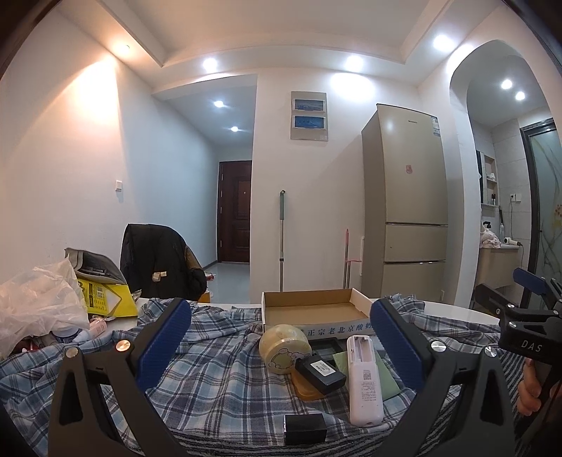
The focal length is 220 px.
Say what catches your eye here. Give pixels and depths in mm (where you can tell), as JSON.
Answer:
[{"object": "small black block", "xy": [304, 427]}, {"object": "white remote", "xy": [364, 379], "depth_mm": 209}, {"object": "black adapter", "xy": [320, 373], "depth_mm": 230}, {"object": "dark jacket", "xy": [160, 265], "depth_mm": 1312}, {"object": "yellow package", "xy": [105, 299], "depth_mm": 389}, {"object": "open cardboard box", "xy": [312, 310], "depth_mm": 504}]

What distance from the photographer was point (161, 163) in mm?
2277

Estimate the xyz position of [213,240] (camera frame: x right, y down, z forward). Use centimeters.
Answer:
(-140.5, 7.0, 432.8)

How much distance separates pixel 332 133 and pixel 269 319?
170.1cm

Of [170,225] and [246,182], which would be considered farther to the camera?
[246,182]

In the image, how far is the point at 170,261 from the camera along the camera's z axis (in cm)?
133.7

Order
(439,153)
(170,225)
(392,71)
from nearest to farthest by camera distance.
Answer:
(439,153) → (392,71) → (170,225)

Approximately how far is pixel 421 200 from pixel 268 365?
4.559ft

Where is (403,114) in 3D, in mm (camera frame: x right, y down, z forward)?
(856, -860, 1148)

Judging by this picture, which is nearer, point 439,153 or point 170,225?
point 439,153

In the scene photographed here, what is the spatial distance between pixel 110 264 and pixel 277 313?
50.5 centimetres

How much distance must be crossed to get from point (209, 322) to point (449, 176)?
201.4 centimetres

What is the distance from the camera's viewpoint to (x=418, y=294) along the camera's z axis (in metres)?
1.24

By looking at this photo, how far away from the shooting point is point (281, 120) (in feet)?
5.59

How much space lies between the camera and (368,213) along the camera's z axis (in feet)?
5.22

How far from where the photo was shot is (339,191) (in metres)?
1.72

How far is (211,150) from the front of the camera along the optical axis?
3938 millimetres

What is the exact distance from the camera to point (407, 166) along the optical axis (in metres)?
1.18
